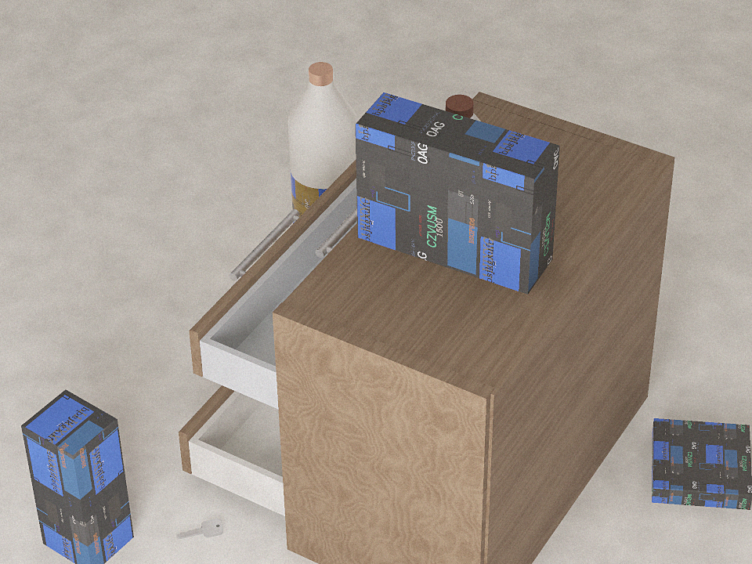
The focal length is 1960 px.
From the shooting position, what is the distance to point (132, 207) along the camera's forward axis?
272.4cm

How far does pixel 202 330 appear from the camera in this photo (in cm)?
215.2

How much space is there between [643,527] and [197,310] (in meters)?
0.665

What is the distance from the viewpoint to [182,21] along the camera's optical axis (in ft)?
10.063

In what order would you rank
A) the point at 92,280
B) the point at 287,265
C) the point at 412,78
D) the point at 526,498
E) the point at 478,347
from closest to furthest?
the point at 478,347 → the point at 526,498 → the point at 287,265 → the point at 92,280 → the point at 412,78

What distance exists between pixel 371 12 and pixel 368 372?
121.1 cm

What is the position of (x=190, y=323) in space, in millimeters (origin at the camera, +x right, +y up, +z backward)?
(-241, -54, -2543)

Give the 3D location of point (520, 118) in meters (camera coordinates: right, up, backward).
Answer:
(0.166, 0.188, -2.253)

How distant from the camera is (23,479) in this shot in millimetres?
2341

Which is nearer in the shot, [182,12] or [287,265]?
[287,265]

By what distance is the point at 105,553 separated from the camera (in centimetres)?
223.2

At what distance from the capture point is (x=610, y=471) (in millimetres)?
2340

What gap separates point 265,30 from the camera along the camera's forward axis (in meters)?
3.047

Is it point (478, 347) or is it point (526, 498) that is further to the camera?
point (526, 498)

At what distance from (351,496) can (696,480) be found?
1.429ft

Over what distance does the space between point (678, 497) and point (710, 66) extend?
0.898 metres

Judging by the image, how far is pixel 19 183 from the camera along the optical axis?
276.6 cm
